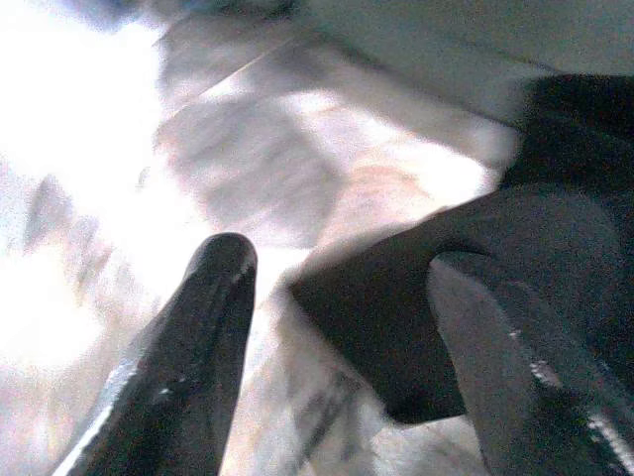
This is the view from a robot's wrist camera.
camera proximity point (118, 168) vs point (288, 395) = Point (288, 395).
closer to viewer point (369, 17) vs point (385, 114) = Point (369, 17).
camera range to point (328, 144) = 93.1 centimetres.
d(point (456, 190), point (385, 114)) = 25.8 centimetres.
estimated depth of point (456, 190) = 86.4 centimetres.
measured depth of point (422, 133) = 93.5 centimetres.
